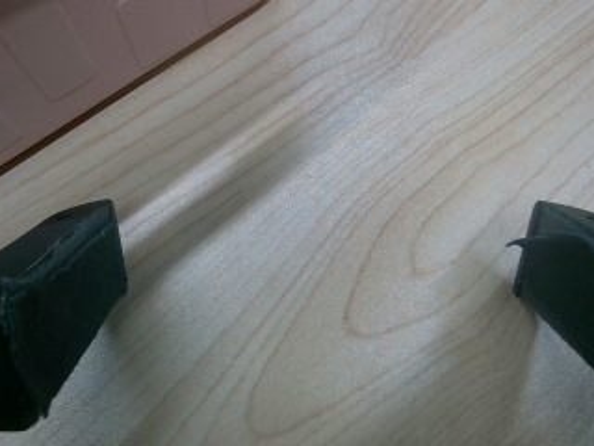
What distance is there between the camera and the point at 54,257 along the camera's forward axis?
63 mm

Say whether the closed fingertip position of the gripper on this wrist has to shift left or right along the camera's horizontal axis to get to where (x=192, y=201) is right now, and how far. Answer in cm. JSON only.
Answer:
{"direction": "left", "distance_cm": 3.5}

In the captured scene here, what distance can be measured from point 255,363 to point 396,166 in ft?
0.205

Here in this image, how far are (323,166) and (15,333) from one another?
78mm

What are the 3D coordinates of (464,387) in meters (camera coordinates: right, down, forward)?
(0.037, 0.036, 0.089)

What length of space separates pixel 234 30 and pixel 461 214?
8.8 centimetres

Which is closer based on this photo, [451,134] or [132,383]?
[132,383]

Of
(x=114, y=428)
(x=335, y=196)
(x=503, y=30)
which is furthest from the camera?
(x=503, y=30)

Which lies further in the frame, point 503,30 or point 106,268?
point 503,30

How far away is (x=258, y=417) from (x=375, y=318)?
3.4 centimetres

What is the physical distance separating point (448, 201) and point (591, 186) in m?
0.040

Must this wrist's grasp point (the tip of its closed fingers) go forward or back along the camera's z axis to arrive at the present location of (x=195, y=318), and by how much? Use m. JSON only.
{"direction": "back", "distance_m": 0.019}

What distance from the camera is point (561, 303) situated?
0.251ft

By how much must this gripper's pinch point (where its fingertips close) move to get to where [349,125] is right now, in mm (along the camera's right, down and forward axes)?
(7, -30, 3)

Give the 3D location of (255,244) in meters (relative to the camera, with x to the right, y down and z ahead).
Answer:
(-0.010, 0.005, 0.100)

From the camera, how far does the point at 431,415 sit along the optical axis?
8.7 cm

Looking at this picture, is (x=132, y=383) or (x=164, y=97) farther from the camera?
(x=164, y=97)

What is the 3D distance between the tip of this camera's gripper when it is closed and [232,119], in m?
0.041

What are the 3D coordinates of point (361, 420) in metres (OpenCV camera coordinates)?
(0.014, 0.042, 0.086)

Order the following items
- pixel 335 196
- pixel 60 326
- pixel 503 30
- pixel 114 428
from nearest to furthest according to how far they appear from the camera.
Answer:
1. pixel 60 326
2. pixel 114 428
3. pixel 335 196
4. pixel 503 30

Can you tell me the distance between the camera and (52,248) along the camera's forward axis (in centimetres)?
6.4

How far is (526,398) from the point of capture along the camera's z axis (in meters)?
0.088

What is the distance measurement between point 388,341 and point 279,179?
0.160 ft

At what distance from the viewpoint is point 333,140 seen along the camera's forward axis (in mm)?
112

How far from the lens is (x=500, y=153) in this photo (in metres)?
0.112

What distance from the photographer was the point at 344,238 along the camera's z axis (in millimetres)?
102

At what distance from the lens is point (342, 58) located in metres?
0.123
